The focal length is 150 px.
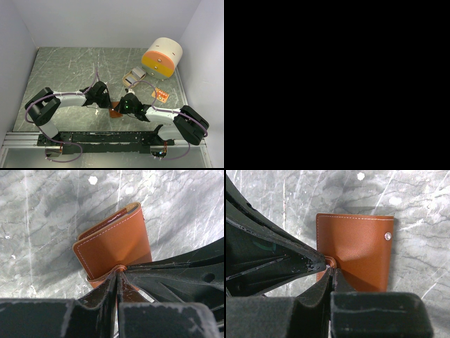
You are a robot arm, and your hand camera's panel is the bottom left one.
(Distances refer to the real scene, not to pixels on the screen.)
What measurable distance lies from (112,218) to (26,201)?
0.066 metres

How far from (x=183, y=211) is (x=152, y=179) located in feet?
0.280

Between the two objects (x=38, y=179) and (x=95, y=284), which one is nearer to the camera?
(x=38, y=179)

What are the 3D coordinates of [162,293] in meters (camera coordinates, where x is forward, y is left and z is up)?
(0.151, -0.052, -0.040)

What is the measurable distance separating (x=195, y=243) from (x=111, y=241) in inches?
8.50

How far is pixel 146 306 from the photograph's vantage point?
0.033 meters

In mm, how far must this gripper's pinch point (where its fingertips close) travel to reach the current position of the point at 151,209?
86

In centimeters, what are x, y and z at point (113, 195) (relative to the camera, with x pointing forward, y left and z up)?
(14.1, -0.2, 5.4)

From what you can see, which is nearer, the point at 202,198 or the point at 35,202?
the point at 35,202

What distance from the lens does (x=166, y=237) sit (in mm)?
214

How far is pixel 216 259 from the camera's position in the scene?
11.5 centimetres

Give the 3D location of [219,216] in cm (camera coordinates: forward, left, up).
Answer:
(29.5, -22.5, 7.8)

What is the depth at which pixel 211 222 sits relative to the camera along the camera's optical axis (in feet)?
0.925

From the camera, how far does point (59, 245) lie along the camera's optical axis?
0.431 feet

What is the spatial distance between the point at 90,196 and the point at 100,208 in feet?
0.046

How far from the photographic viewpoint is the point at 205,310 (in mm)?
32

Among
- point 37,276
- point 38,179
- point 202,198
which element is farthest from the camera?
point 202,198

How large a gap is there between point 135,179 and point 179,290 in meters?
0.115

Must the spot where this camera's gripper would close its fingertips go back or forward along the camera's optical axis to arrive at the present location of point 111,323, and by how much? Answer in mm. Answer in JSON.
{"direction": "back", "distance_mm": 55}

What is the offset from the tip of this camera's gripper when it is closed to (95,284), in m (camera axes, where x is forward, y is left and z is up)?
(0.000, 0.021, -0.012)

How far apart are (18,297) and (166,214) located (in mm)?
185

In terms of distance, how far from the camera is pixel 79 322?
0.133ft

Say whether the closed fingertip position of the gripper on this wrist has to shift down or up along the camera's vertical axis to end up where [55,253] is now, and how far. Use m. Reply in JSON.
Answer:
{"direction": "up", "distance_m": 0.019}

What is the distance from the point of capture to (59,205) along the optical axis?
0.118m

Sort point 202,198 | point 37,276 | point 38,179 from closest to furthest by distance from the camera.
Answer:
point 38,179 → point 37,276 → point 202,198

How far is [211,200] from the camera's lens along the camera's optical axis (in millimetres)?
249

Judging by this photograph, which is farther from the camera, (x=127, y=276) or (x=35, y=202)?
(x=127, y=276)
